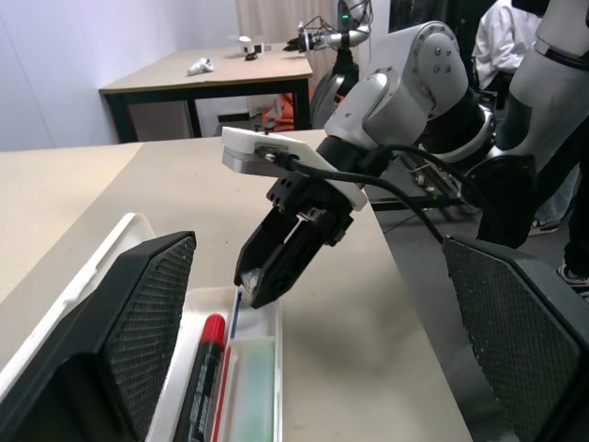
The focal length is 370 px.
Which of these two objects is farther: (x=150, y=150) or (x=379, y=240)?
(x=150, y=150)

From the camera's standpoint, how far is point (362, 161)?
262 mm

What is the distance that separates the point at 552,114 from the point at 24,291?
49.3cm

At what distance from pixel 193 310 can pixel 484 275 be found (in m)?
0.261

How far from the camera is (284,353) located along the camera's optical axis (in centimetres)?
27.6

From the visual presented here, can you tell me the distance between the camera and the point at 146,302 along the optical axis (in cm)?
7.0

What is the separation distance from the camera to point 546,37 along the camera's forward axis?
0.256m

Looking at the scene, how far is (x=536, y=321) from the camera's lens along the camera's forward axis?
0.065 m

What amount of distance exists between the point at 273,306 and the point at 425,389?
0.436 ft

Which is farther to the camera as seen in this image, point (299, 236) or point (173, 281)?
point (299, 236)

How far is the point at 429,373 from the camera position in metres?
0.254

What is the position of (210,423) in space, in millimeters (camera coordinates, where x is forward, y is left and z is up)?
(218, 50, -121)

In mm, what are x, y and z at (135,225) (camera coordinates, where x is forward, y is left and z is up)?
(250, 108, -3)

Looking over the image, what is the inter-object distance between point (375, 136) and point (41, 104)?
0.924m

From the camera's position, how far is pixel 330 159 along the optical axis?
0.861 ft

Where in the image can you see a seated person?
[507, 35]

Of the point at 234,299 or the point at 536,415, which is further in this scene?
the point at 234,299

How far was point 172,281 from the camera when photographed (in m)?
0.086
